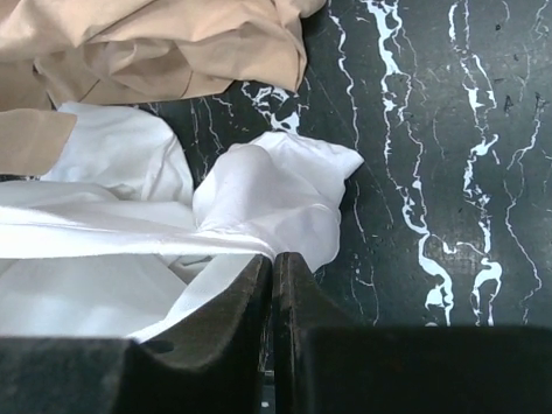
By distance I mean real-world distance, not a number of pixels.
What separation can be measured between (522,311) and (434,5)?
0.822ft

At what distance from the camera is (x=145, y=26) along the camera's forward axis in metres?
0.364

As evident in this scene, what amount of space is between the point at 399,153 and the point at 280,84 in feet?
0.392

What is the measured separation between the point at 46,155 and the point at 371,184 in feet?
0.828

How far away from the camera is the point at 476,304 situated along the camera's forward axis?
1.207ft

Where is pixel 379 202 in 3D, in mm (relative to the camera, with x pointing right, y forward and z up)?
(89, 389, 4)

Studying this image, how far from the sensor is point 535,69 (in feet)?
1.064

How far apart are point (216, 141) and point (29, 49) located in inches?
6.82

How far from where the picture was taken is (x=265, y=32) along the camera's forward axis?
0.378 metres

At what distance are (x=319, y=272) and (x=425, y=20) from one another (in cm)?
23.0

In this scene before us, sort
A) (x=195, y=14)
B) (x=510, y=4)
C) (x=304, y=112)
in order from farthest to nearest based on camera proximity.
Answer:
(x=304, y=112) > (x=195, y=14) > (x=510, y=4)

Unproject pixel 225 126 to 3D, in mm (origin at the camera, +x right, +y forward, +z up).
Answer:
(-47, 440, 76)

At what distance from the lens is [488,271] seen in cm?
36.0

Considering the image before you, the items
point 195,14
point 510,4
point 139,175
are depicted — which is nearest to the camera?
point 510,4

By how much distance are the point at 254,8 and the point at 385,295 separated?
26.3 cm

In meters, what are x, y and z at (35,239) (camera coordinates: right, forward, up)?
(-0.082, 0.159, -0.011)

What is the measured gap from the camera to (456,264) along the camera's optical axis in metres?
0.370

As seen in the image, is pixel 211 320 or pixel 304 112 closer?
pixel 211 320

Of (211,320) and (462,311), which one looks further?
(462,311)

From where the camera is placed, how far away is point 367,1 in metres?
0.367

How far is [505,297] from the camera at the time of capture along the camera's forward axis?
35.7 cm

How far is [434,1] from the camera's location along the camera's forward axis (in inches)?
13.60

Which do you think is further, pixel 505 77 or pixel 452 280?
pixel 452 280
